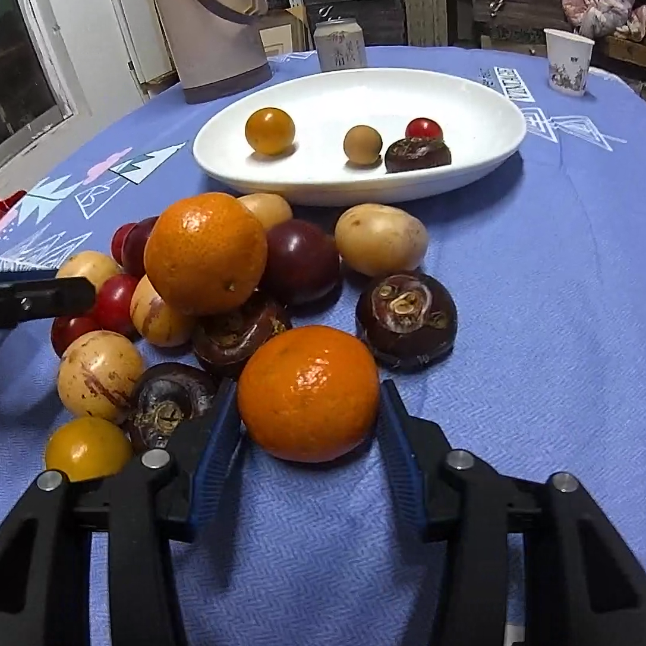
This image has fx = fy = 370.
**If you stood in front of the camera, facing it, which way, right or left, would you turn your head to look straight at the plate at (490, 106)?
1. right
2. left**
2

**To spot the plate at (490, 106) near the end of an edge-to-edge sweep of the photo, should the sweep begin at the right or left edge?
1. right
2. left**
2

